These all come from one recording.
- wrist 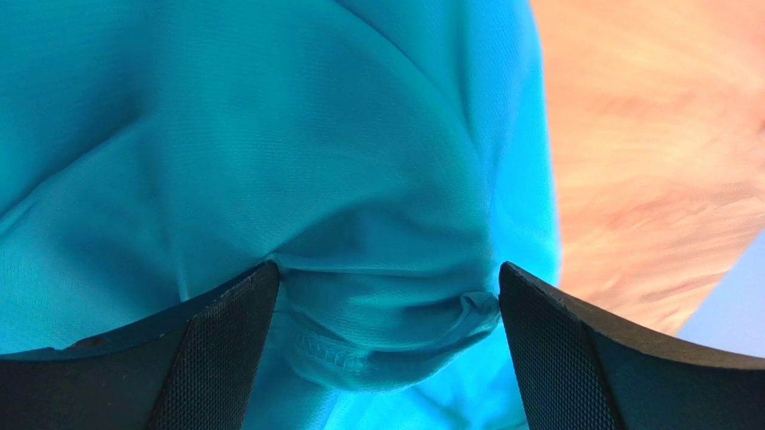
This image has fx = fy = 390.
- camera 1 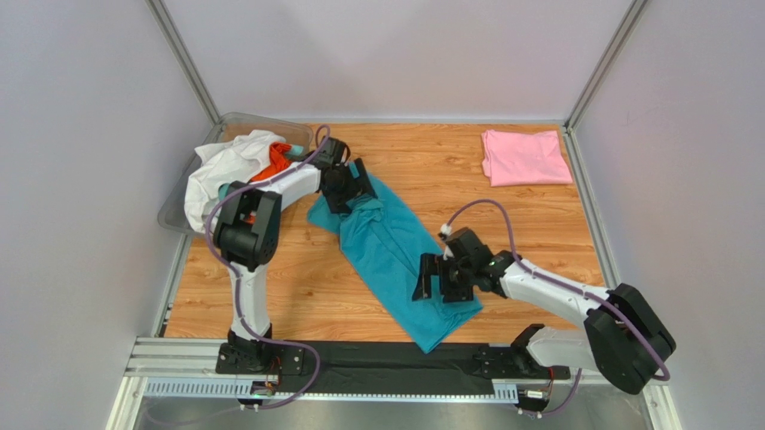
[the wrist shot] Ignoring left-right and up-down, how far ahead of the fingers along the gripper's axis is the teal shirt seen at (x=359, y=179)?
16 millimetres
